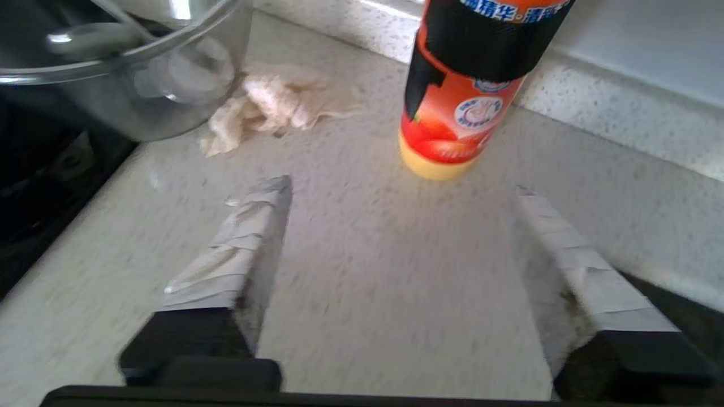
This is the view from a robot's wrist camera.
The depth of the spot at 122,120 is 7.7 in.
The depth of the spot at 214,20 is 6.3 in.
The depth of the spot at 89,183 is 8.7 in.
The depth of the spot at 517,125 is 10.4 in.
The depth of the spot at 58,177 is 8.6 in.
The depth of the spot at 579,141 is 10.2 in.
